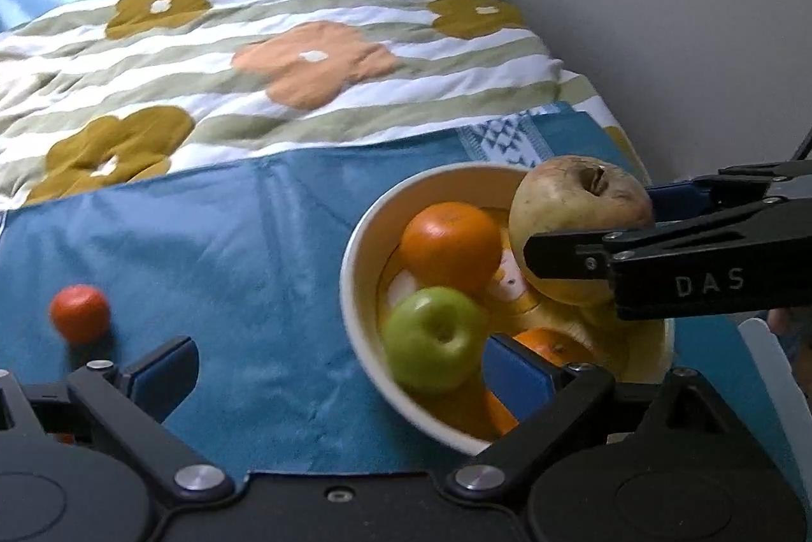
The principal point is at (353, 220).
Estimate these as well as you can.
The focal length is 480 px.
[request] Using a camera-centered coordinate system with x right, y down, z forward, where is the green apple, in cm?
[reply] (4.3, 4.8, 20.8)
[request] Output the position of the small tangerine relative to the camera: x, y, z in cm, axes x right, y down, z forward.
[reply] (-15.0, 4.6, 24.1)
